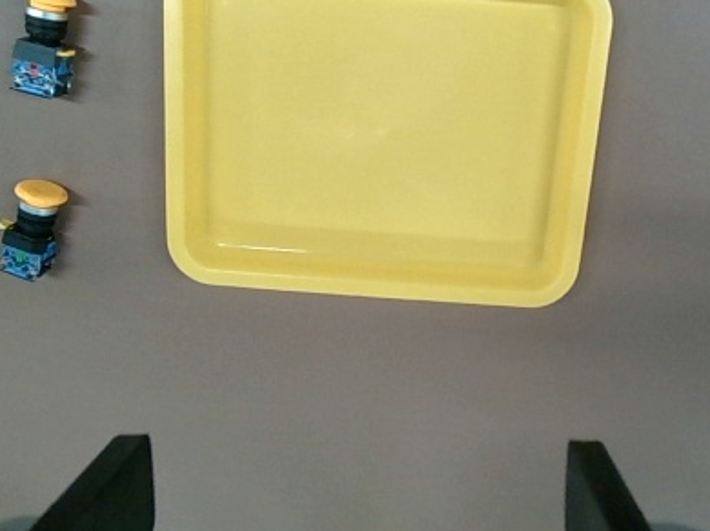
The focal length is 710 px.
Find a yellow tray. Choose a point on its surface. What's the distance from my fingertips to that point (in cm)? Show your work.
Where the fingertips would meet: at (367, 455), depth ≈ 16.4 cm
Yellow tray: at (383, 119), depth ≈ 56.7 cm
Forward = object depth - fingertip depth = 56.7 - 16.4 = 40.3 cm
Right of the fingertips ≈ -1.4 cm
Down from the fingertips ≈ -12.4 cm
Distance = sqrt(forward^2 + right^2 + down^2) = sqrt(40.3^2 + (-1.4)^2 + (-12.4)^2) = 42.2 cm
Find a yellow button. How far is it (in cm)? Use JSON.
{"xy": [35, 191], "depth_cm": 56.3}
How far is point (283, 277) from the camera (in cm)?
57.6
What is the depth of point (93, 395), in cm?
63.0
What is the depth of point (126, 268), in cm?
60.1
